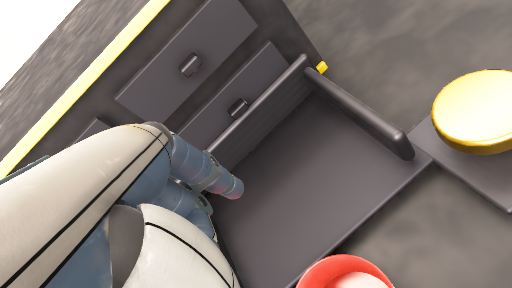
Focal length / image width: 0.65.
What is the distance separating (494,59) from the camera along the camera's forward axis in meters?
0.33

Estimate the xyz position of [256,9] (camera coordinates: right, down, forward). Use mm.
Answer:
(1, -145, 362)

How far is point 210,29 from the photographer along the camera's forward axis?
0.34 m

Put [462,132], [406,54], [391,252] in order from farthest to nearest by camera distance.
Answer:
[406,54]
[391,252]
[462,132]

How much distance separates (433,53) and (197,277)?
1.254 ft

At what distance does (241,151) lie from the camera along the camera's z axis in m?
0.43

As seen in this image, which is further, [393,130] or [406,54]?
[406,54]

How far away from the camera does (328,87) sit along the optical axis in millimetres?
353

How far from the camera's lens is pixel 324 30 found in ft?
1.67

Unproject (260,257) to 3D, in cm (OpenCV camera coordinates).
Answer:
(0.5, 11.8, 34.9)

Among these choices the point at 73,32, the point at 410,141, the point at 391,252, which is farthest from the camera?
the point at 73,32

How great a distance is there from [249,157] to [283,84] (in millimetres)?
105

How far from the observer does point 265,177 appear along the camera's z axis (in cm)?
40.3

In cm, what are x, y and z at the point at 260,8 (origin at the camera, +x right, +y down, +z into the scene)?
(0.5, -14.7, 36.4)

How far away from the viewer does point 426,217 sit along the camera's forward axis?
0.29 m

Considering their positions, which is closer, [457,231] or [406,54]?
[457,231]

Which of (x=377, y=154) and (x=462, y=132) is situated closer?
(x=462, y=132)

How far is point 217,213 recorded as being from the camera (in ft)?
1.38

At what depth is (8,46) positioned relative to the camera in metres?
1.13

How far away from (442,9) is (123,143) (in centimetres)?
42.4

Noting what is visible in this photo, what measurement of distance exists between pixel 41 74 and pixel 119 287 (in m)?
0.44

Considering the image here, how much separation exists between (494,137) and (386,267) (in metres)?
0.13

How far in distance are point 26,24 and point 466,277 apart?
4.449ft
